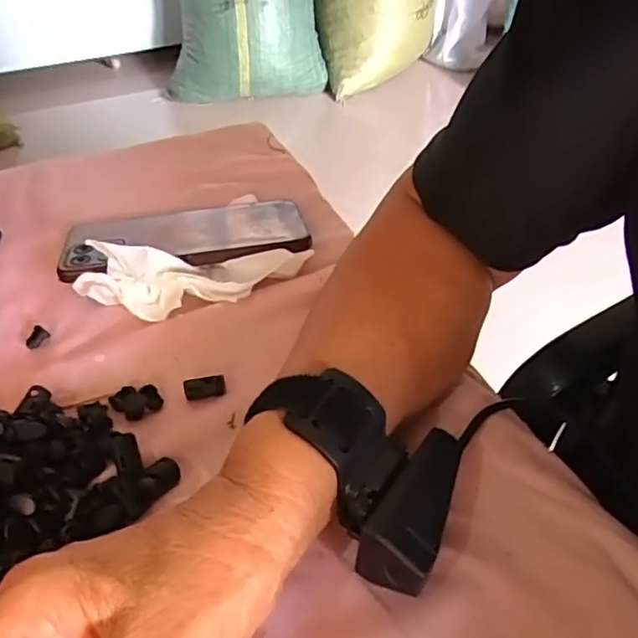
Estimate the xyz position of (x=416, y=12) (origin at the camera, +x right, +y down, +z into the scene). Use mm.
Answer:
(263, -825, 1580)

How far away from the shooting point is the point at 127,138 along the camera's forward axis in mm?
1807

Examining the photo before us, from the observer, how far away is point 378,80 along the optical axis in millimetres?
1672

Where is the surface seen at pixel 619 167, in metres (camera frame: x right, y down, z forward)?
(0.153, -0.077, 0.299)

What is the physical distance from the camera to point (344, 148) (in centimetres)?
170.0

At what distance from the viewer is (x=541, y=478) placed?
293mm

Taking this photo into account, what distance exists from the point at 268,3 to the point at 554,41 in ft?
4.65

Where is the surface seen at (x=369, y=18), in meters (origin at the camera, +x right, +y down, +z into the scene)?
(0.137, -0.809, 1.581)

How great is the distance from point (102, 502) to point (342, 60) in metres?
1.59

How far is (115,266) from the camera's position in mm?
349

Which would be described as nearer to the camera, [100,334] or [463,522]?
[463,522]

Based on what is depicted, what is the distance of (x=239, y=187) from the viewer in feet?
1.53

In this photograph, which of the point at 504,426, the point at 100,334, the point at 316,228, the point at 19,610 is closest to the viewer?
the point at 19,610

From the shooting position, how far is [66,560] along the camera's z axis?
18.8 centimetres

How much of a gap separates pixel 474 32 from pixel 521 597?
1.87m

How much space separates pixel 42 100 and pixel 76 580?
185.9 centimetres

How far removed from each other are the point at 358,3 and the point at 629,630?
1629 millimetres

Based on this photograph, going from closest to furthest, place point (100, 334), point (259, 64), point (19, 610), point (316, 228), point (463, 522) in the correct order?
point (19, 610)
point (463, 522)
point (100, 334)
point (316, 228)
point (259, 64)

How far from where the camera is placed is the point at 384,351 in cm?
28.1

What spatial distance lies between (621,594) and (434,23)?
5.712 ft

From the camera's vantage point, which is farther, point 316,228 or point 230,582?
point 316,228

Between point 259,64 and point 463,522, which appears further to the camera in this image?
point 259,64

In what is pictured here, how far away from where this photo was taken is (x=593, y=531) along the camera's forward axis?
27.4cm
